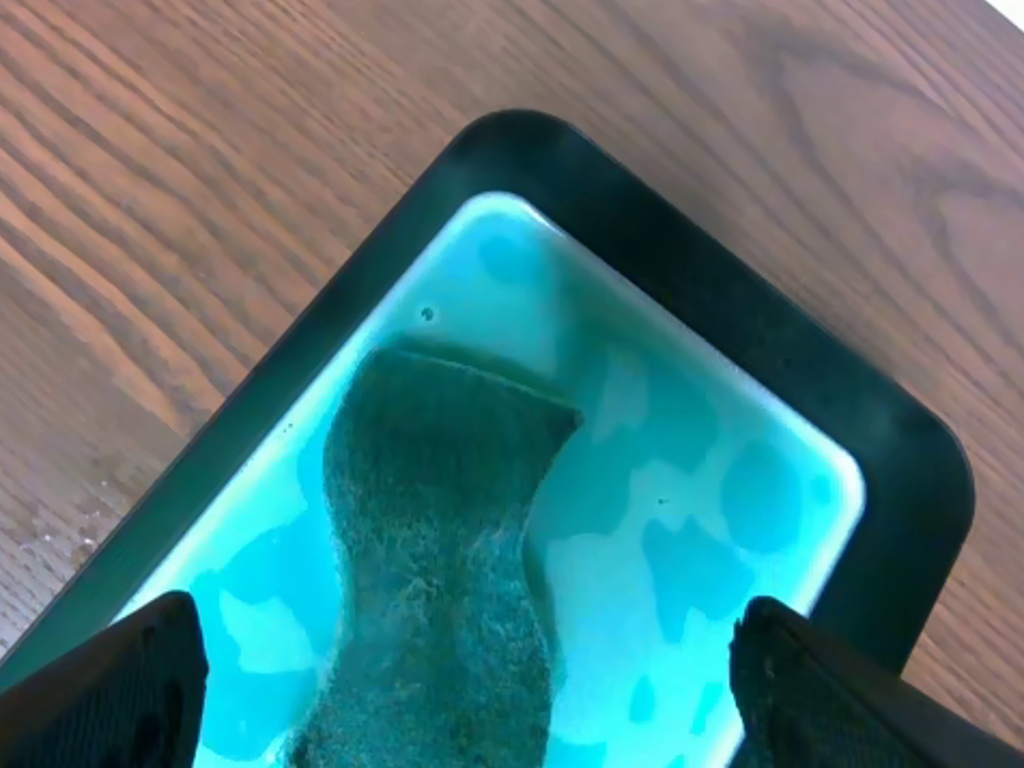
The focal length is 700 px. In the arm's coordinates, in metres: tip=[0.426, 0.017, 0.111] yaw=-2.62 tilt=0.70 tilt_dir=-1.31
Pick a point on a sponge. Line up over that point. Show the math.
Sponge: pixel (433, 569)
Spot straight below the gripper: (395, 589)
Offset right in the picture ≈ 0.010 m
Offset up in the picture ≈ 0.005 m
Picture right, in the arm's axes = (cos(yaw), sin(yaw)) = (cos(-2.62), sin(-2.62)) = (-0.867, -0.498)
Picture up, in the arm's axes = (-sin(yaw), cos(yaw)) = (0.498, -0.867)
Move = offset right * picture right + offset up * picture up = 0.010 * (-0.867, -0.498) + 0.005 * (0.498, -0.867) = (-0.006, -0.009) m
Target = tip + move = (0.426, 0.017) + (-0.006, -0.009) = (0.420, 0.008) m
Length of the move = sqrt((-0.006)^2 + (-0.009)^2) = 0.011 m
Lined up already (within 0.02 m)? 0.011 < 0.02, so yes
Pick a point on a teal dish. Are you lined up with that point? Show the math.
Teal dish: pixel (852, 429)
Spot straight below the gripper: (395, 589)
Offset right in the picture ≈ 0.146 m
Offset up in the picture ≈ 0.048 m
Picture right, in the arm's axes = (cos(yaw), sin(yaw)) = (cos(-2.62), sin(-2.62)) = (-0.867, -0.498)
Picture up, in the arm's axes = (-sin(yaw), cos(yaw)) = (0.498, -0.867)
Move = offset right * picture right + offset up * picture up = 0.146 * (-0.867, -0.498) + 0.048 * (0.498, -0.867) = (-0.103, -0.114) m
Target = tip + move = (0.426, 0.017) + (-0.103, -0.114) = (0.323, -0.097) m
Length of the move = sqrt((-0.103)^2 + (-0.114)^2) = 0.154 m
Lined up (within 0.02 m)? 0.154 >= 0.02, so no
